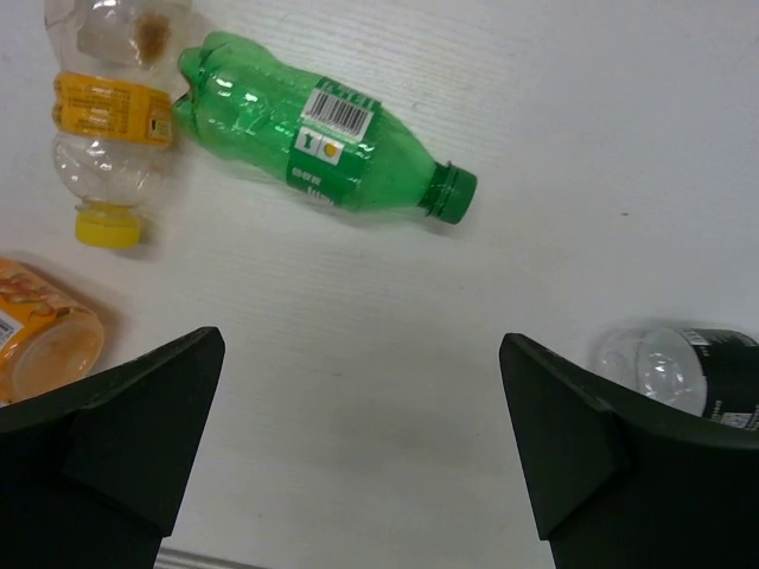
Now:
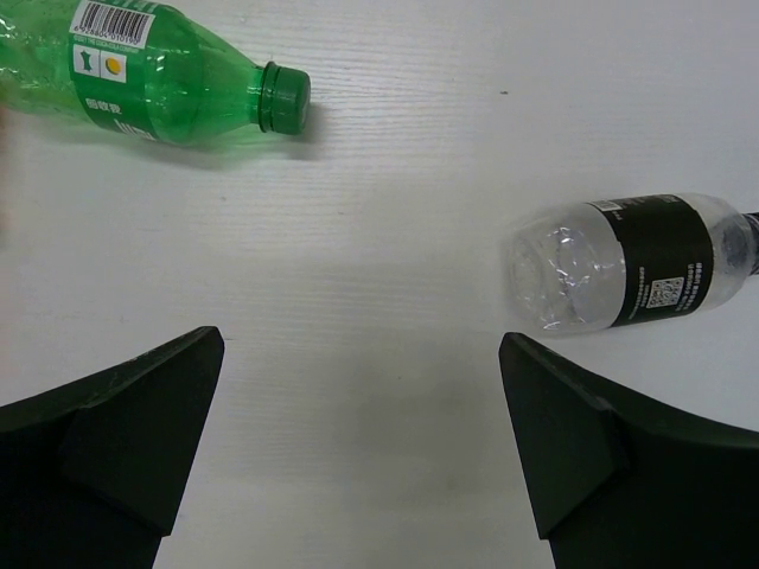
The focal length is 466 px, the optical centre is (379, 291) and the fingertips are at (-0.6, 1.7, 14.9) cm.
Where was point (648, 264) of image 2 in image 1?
[724, 398]
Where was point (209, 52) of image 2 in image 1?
[407, 149]
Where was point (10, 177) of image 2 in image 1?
[176, 197]
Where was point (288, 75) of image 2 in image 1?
[463, 176]
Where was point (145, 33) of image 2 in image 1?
[364, 128]
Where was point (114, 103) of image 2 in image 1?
[317, 176]
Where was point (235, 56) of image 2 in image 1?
[423, 154]
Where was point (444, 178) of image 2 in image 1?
[554, 276]
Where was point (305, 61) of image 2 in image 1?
[462, 152]
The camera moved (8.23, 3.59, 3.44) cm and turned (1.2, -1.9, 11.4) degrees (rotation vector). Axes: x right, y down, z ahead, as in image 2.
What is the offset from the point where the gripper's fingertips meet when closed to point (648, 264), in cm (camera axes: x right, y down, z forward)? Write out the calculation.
Match in image 1: (724, 398)
Lens distortion: small
Without the rotation = (724, 398) rotated by (-1.2, 1.9, -11.4) degrees = (766, 337)
Shift in x = 766 - 648 = 118 px
Pixels from centre = 766 - 379 = 387 px
Depth = (focal length × move right - pixels from centre × move ahead) / shift = (466 × 8.23 - 387 × 3.44) / 118 = (3835.18 - 1331.28) / 118 = 2503.9 / 118 = 21.2 cm
Right of the camera = (x - centre x) × depth / focal length = (648 - 379) × 21.2 / 466 = 12.2 cm
Down from the camera = (y - centre y) × depth / focal length = (264 - 291) × 21.2 / 466 = -1.2 cm
Offset = (right, down, depth) - fingertips = (12.2, -1.2, 21.2) - (-0.6, 1.7, 14.9) = (12.8, -2.9, 6.3) cm
Between the fingers? no
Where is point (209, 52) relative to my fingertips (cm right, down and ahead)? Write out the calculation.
Match in image 1: (407, 149)
Lens distortion: small
Without the rotation = (407, 149) rotated by (-1.2, 1.9, -11.4) degrees = (395, 155)
Shift in x = 395 - 209 = 186 px
Pixels from centre = 395 - 379 = 16 px
Depth = (focal length × move right - pixels from centre × move ahead) / shift = (466 × 8.23 - 16 × 3.44) / 186 = (3835.18 - 55.04) / 186 = 3780.14 / 186 = 20.3 cm
Right of the camera = (x - centre x) × depth / focal length = (209 - 379) × 20.3 / 466 = -7.4 cm
Down from the camera = (y - centre y) × depth / focal length = (52 - 291) × 20.3 / 466 = -10.4 cm
Offset = (right, down, depth) - fingertips = (-7.4, -10.4, 20.3) - (-0.6, 1.7, 14.9) = (-6.8, -12.1, 5.4) cm
Between the fingers? no
